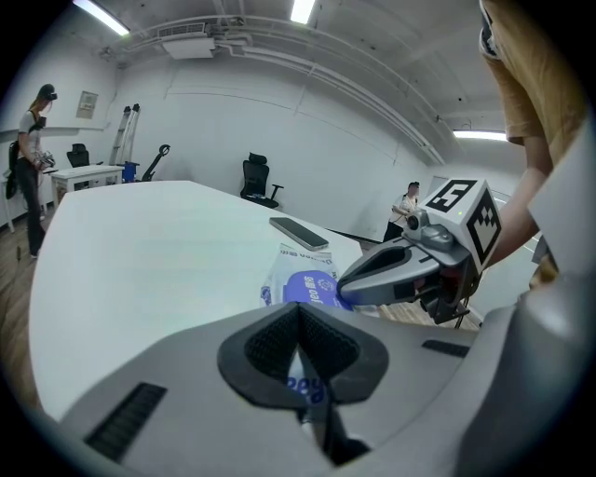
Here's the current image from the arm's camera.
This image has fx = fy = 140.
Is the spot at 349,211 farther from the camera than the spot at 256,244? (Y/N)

Y

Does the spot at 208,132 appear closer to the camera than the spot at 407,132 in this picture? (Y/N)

Y

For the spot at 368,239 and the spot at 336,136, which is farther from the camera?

the spot at 368,239

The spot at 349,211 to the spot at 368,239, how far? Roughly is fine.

~108 centimetres

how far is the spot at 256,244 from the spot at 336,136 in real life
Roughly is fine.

~303 centimetres

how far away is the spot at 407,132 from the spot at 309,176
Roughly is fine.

~252 centimetres

